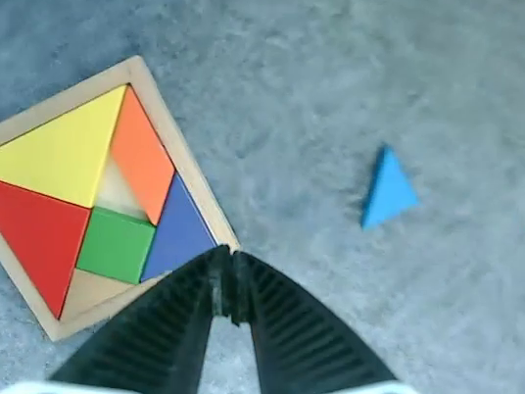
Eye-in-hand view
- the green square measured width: 3.4 cm
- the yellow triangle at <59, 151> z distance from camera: 23.1 cm
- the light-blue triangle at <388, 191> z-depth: 24.4 cm
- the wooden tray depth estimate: 23.6 cm
